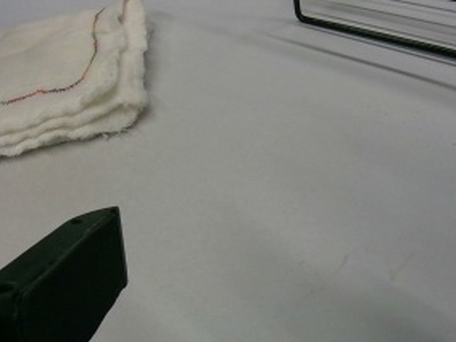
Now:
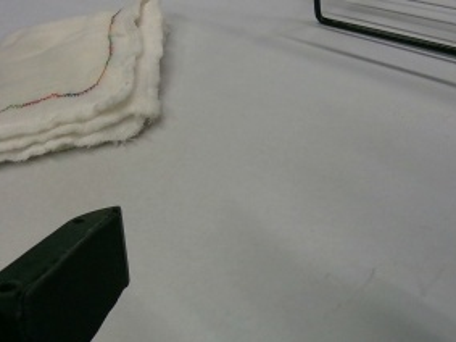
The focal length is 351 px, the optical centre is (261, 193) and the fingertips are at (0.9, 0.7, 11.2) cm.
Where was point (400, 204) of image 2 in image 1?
[379, 197]
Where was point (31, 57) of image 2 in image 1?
[16, 53]
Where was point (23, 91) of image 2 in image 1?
[9, 87]
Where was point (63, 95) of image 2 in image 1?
[49, 91]
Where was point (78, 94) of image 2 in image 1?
[64, 89]
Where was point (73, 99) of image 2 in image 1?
[59, 94]
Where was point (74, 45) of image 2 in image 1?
[59, 43]
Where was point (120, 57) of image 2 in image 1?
[105, 52]
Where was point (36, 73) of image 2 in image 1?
[22, 69]
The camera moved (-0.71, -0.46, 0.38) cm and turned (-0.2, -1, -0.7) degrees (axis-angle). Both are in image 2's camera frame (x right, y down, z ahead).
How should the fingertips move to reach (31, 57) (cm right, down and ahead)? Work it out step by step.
Match in image 1: (16, 53)
Lens distortion: small
Without the rotation = (16, 53) rotated by (0.2, 1, 0.7) degrees = (26, 50)
Parallax in y = 50 − 57 = -7 px, too small to triangulate
Depth ≈ 25.5 cm
Right of the camera ≈ -16.9 cm
Down from the camera ≈ -10.0 cm
Offset = (right, down, depth) − fingertips = (-16.9, -10.0, 25.5) − (0.9, 0.7, 11.2) = (-17.8, -10.7, 14.3) cm
Would the fingertips close on that exact spot? no
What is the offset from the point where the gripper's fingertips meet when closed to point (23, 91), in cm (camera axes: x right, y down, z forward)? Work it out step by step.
Match in image 1: (9, 87)
Lens distortion: small
Without the rotation = (9, 87) rotated by (0.2, 1, 0.7) degrees = (19, 84)
Parallax in y = 84 − 91 = -7 px, too small to triangulate
Depth ≈ 23.1 cm
Right of the camera ≈ -15.9 cm
Down from the camera ≈ -6.8 cm
Offset = (right, down, depth) − fingertips = (-15.9, -6.8, 23.1) − (0.9, 0.7, 11.2) = (-16.8, -7.5, 11.9) cm
Would the fingertips close on that exact spot? no
